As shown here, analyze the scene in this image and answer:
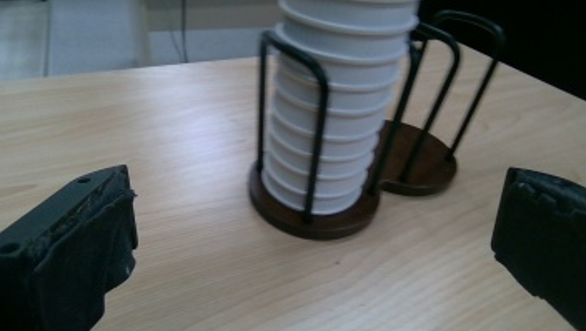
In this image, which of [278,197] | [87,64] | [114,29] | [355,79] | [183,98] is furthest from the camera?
[114,29]

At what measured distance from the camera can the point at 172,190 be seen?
28.3 cm

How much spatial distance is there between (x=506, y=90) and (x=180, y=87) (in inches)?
17.70

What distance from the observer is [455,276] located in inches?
9.90

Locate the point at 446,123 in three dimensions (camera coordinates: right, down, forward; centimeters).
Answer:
(17.8, -4.8, 42.8)

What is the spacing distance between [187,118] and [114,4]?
287.6cm

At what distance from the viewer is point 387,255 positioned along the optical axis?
0.259 m

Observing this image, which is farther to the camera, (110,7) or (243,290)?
(110,7)

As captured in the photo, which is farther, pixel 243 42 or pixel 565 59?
pixel 243 42

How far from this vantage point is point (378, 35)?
0.188 meters

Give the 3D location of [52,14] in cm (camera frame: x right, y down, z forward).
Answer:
(-162.2, -102.3, 236.6)

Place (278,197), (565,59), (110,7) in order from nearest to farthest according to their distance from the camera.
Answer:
(278,197), (565,59), (110,7)

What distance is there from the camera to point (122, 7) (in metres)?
2.631

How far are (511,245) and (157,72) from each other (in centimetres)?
43.7

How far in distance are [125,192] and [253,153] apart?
0.835 feet

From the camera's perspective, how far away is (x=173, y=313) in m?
0.203

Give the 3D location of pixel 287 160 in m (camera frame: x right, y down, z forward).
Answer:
(-0.004, -0.003, 0.248)

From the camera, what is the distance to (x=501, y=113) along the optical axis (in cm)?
46.8

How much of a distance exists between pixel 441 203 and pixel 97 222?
29.4 cm

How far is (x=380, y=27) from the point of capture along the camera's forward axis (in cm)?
18.7

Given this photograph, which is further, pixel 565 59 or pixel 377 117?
pixel 565 59

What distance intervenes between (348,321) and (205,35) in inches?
96.06

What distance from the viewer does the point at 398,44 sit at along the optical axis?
0.659 ft
